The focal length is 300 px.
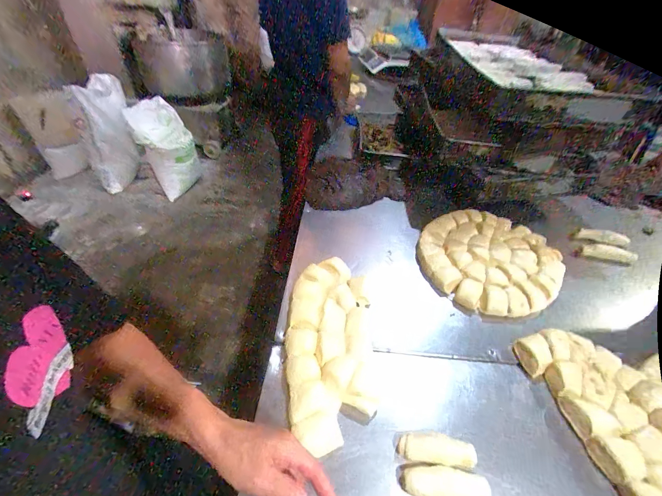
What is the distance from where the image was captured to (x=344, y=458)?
0.420 metres

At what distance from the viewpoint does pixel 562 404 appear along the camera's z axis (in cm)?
47.1

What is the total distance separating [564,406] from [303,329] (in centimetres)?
43.6

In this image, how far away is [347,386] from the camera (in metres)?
0.477

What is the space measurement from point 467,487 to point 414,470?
0.225 ft

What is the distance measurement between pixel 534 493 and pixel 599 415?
164 millimetres

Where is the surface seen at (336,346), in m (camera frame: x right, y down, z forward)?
(0.009, 0.170, 0.511)

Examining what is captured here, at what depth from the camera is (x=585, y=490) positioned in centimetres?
40.3

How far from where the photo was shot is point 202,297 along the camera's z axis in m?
0.443

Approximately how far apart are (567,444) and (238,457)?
0.468m

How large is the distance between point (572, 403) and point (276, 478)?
1.542 feet

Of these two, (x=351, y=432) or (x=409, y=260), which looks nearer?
(x=351, y=432)

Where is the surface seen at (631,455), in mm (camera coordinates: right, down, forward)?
(420, 291, 415)

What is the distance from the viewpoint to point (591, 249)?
758 millimetres

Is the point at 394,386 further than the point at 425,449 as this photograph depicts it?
Yes

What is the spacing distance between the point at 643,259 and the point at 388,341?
67.8cm

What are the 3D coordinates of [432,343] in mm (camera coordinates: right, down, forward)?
(194, 183, 567)

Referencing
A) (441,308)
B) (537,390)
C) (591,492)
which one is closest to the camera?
(591,492)

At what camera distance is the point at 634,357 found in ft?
1.876

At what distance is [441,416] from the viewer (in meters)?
0.467

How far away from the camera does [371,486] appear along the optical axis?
40.0cm

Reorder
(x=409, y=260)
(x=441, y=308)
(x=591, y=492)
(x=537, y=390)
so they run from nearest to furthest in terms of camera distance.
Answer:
(x=591, y=492), (x=537, y=390), (x=441, y=308), (x=409, y=260)
